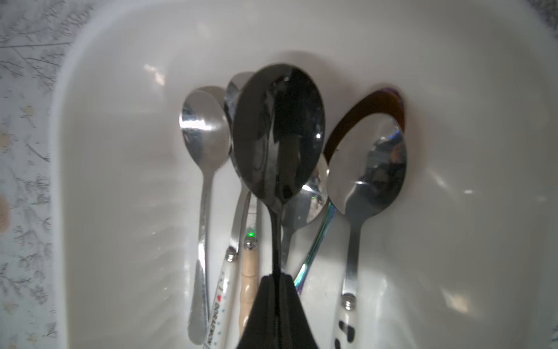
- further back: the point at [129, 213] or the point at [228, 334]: point at [228, 334]
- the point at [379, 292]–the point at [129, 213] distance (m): 0.145
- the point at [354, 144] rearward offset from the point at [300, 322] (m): 0.026
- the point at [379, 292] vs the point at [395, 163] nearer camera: point at [395, 163]
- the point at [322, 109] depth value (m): 0.080
